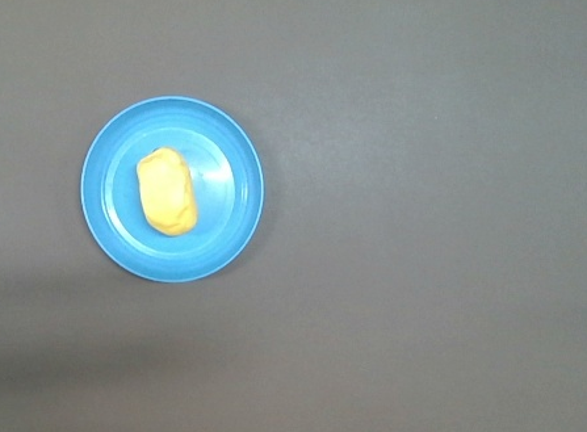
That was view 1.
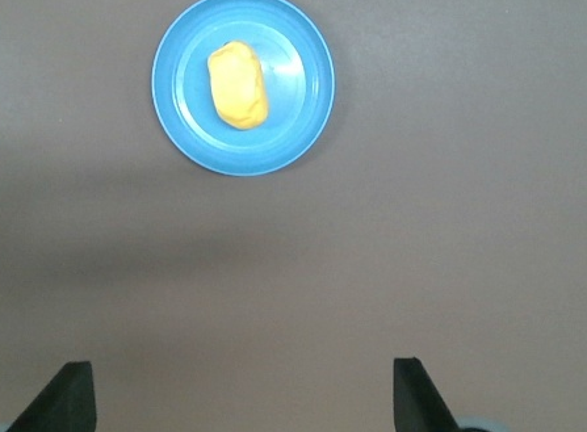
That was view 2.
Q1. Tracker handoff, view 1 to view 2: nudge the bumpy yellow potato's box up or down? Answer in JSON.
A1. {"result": "up"}

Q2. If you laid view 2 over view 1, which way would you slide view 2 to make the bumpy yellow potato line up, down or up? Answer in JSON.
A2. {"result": "down"}

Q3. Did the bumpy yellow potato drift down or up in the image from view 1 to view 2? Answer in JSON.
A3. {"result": "up"}

